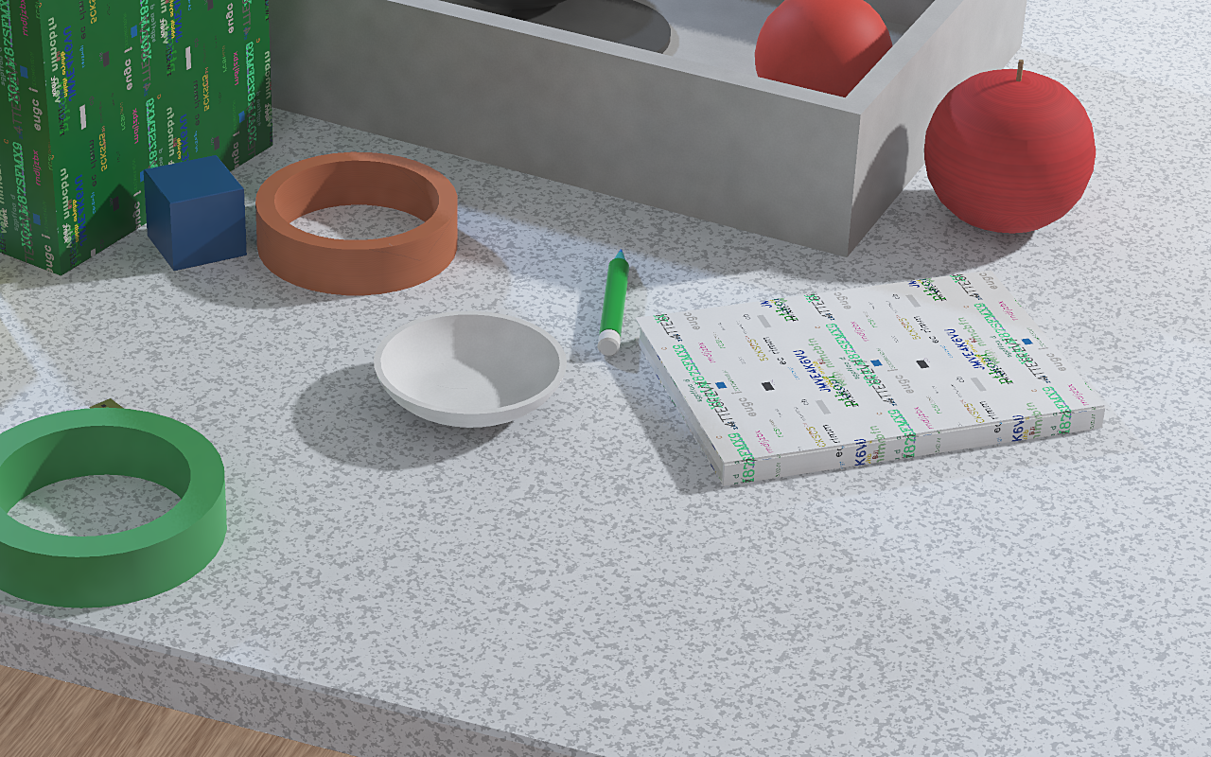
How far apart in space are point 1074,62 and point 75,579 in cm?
67.6

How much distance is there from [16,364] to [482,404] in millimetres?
204

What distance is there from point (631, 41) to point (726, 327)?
0.299 metres

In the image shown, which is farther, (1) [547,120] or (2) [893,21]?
(2) [893,21]

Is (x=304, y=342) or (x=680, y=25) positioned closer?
(x=304, y=342)

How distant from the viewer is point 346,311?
4.041 feet

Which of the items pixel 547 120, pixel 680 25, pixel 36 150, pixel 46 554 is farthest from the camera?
pixel 680 25

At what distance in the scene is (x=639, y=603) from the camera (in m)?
1.058

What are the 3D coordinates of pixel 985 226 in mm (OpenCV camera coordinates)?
(179, -72, 1296)

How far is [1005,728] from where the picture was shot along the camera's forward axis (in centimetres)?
100.3

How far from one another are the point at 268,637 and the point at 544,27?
0.399 meters

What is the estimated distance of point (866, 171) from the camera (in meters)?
1.281

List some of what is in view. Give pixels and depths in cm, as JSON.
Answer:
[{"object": "book", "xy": [864, 376], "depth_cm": 118.1}]

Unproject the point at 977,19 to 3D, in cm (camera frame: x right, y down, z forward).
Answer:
(18.9, -18.2, 139.2)

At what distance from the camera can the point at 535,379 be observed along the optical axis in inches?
46.35

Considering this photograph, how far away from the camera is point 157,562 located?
104.4cm

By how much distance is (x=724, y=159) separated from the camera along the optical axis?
129.3 cm

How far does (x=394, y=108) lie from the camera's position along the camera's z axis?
1363mm
